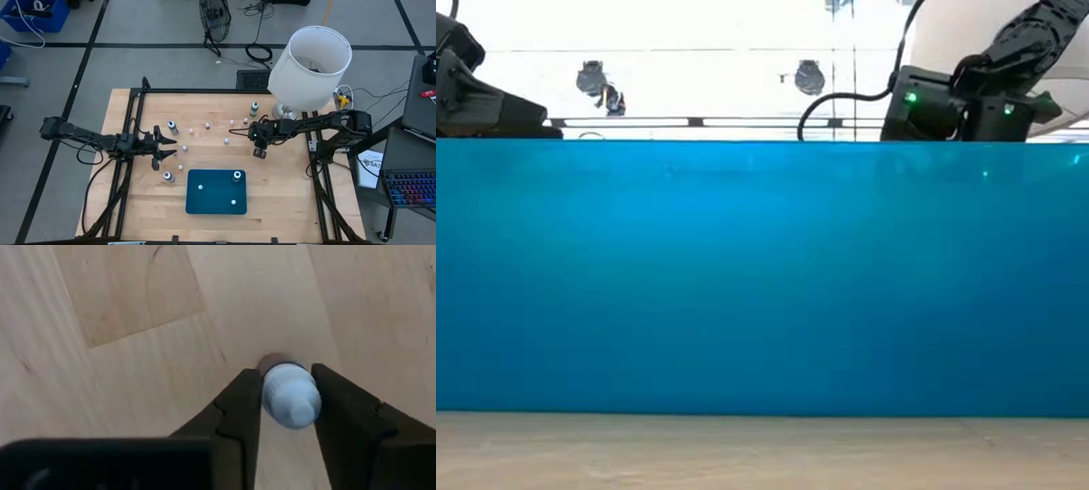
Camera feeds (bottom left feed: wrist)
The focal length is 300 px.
Is the tiny white-capped bottle at (289,399)'s width bigger than 0.037 meters?
Answer: No
What's the camera's distance to the tiny white-capped bottle at (289,399)? Report lengths in meters. Leave out the unit.
Answer: 0.083
